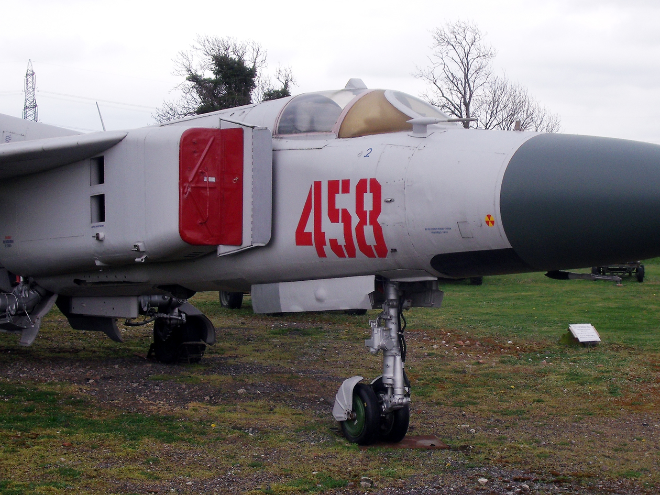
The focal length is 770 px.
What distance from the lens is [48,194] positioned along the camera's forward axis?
28.4 ft

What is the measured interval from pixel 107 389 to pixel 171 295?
4.76ft

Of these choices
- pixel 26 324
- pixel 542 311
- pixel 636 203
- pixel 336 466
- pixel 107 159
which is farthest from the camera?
pixel 542 311

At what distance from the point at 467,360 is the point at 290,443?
5.18m

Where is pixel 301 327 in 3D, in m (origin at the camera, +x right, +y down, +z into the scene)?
(-0.55, 1.55, 14.93)

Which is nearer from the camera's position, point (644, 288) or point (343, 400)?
point (343, 400)

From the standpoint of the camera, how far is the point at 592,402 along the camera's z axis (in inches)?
333

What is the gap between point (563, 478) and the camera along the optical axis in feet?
18.6

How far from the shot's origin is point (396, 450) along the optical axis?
640 centimetres

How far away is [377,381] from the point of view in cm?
667

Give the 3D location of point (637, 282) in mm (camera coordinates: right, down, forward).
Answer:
(10131, 1152, 24907)

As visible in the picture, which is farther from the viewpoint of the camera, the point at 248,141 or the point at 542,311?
the point at 542,311

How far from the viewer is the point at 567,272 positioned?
6401 millimetres

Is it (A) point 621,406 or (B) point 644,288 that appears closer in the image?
(A) point 621,406

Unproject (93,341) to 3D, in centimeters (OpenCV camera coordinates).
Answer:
(-397, 158, 1321)

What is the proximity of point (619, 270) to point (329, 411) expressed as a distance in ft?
69.4

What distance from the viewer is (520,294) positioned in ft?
70.8

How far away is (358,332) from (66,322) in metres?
5.83

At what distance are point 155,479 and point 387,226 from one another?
100 inches

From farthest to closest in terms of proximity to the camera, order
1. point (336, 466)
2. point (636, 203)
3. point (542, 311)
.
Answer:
point (542, 311)
point (336, 466)
point (636, 203)

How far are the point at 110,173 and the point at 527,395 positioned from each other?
17.0 feet

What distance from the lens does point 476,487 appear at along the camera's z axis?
5445 millimetres

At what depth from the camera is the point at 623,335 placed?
1342 cm
